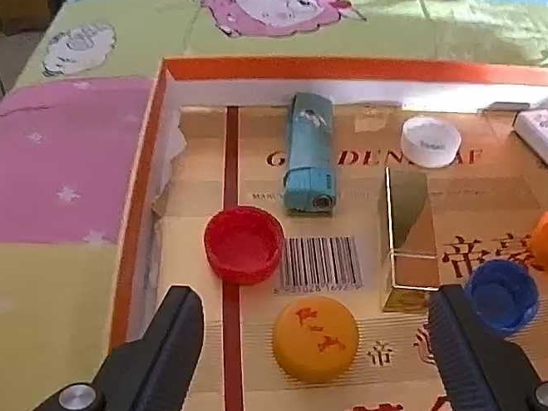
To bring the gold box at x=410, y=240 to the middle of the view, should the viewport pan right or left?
Right

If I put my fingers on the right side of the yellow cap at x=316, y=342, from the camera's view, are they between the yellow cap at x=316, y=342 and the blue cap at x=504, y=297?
Yes

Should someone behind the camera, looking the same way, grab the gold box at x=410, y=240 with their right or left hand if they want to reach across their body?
Left

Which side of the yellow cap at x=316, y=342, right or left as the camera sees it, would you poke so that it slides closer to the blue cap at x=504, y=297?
Left

